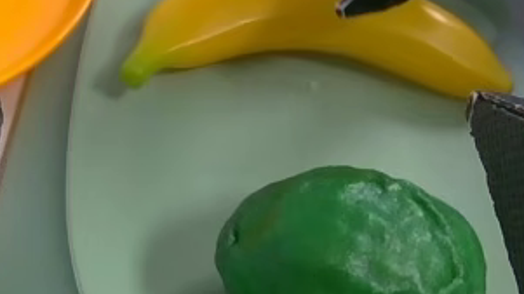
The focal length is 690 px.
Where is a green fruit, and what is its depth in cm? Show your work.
Pixel: (354, 270)
Endpoints: (220, 273), (484, 273)
Size in the image = 484 - 220 = 264 px
Real size ≈ 6.8 cm
Distance from the camera = focal length * real size / size in the image = 690 * 6.8 / 264 = 17.8 cm
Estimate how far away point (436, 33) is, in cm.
27.0
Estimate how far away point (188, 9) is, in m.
0.26
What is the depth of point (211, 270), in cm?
20.8
